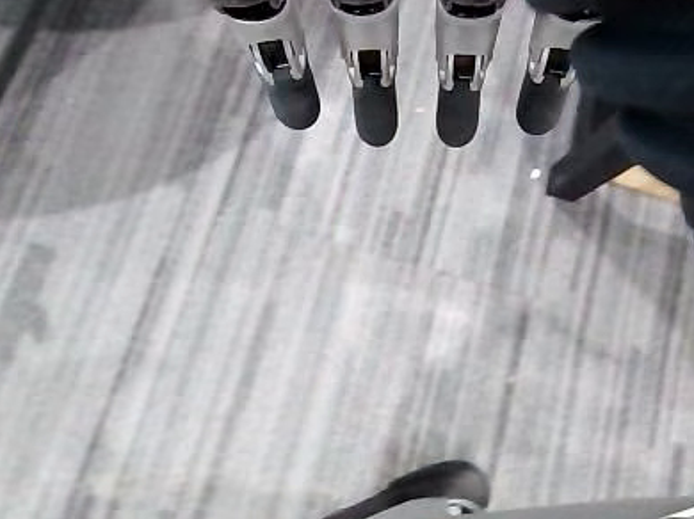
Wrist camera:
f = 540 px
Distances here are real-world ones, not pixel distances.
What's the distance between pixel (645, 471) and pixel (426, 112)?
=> 492 millimetres.
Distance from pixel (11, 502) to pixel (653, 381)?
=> 679 millimetres.
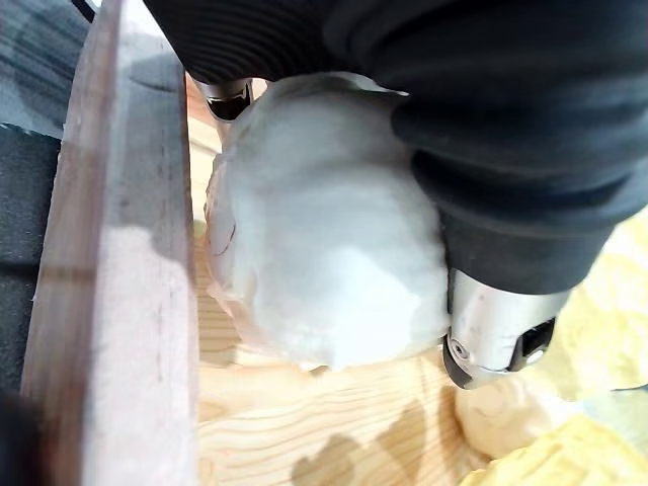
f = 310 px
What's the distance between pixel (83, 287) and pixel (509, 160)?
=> 86 millimetres.
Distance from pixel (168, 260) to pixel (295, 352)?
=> 38 millimetres.
